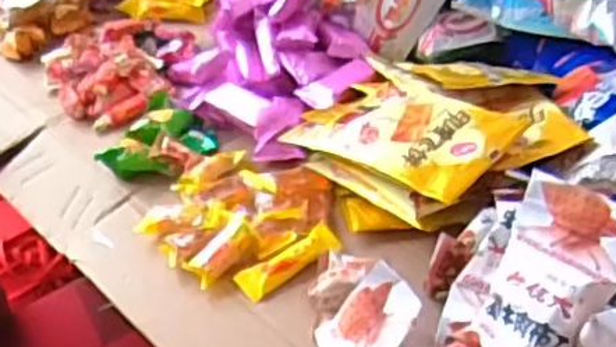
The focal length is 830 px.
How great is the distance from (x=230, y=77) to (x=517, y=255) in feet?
1.216

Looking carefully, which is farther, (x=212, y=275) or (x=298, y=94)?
(x=298, y=94)

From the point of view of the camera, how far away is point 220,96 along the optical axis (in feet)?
2.464

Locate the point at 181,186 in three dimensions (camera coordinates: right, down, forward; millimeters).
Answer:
(-106, 11, 696)

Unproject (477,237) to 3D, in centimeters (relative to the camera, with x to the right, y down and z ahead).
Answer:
(11.4, 4.3, 55.9)

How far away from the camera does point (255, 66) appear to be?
2.604 ft

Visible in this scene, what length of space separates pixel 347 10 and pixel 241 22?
0.107 metres

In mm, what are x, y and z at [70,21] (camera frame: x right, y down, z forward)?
(-261, -167, 909)

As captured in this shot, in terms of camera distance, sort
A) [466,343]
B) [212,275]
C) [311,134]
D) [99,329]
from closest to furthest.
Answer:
[466,343]
[212,275]
[311,134]
[99,329]

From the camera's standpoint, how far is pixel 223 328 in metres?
0.599

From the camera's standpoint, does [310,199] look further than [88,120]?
No

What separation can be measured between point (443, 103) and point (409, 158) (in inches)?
2.76

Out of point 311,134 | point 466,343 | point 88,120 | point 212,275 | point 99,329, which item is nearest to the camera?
point 466,343

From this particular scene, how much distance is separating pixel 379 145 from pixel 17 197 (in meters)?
0.338

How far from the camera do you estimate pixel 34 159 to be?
29.76 inches

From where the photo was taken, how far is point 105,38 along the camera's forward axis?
2.907ft

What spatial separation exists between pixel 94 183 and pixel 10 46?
0.773ft

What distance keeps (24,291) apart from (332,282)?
2.262 feet

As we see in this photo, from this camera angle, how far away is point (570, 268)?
1.629 feet

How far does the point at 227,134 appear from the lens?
76.5cm

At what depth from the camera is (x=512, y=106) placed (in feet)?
2.272

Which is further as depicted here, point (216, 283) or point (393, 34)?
point (393, 34)

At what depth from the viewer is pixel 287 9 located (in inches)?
31.10
